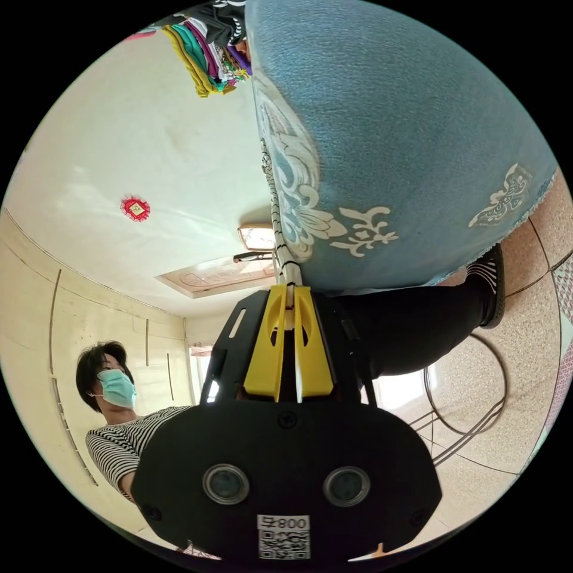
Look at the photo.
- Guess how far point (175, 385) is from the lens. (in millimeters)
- Roughly 3275 millimeters.
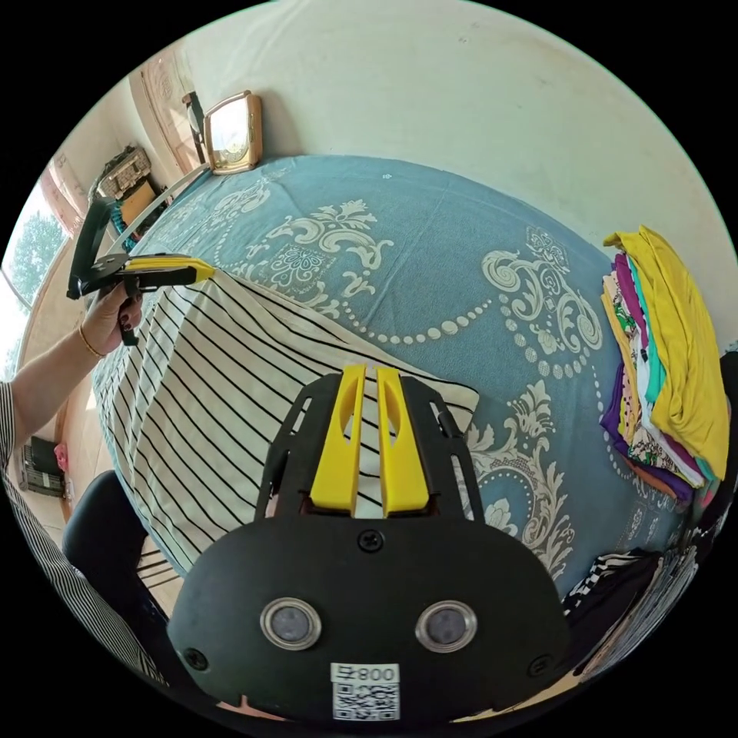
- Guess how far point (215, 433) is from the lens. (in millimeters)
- Roughly 234 millimeters.
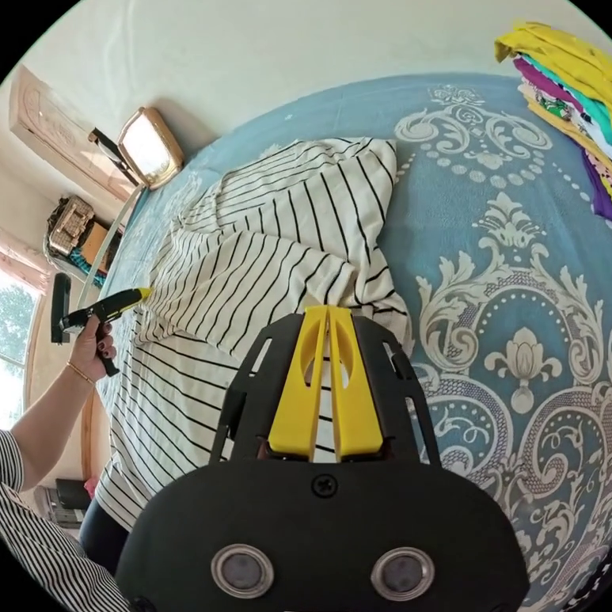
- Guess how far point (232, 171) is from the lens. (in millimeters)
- Roughly 503 millimeters.
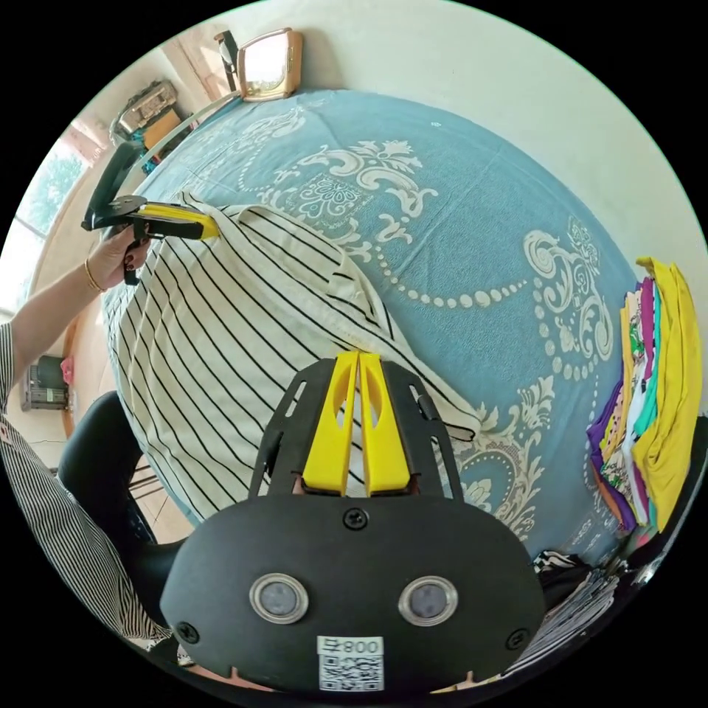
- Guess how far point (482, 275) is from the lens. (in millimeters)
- Roughly 232 millimeters.
